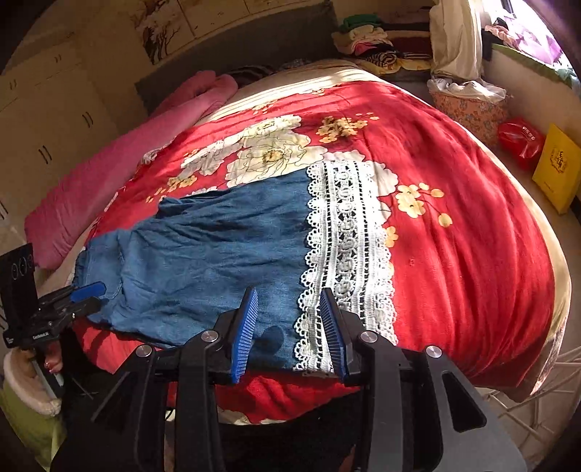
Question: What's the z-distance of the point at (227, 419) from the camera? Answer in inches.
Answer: 6.6 inches

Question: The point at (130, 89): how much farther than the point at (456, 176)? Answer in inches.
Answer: 57.8 inches

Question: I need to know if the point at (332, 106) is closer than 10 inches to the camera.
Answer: no

